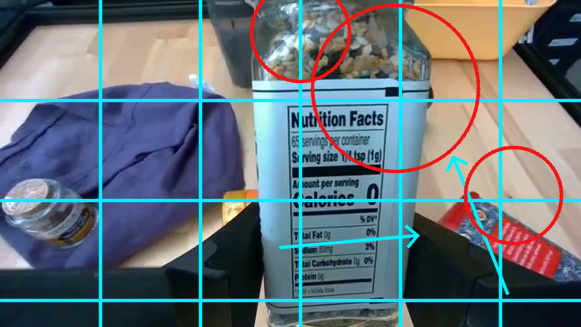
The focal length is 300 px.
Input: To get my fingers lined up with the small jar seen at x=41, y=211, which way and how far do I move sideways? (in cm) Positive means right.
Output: -19.7
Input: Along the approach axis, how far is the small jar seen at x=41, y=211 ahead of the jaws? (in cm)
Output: 9.4
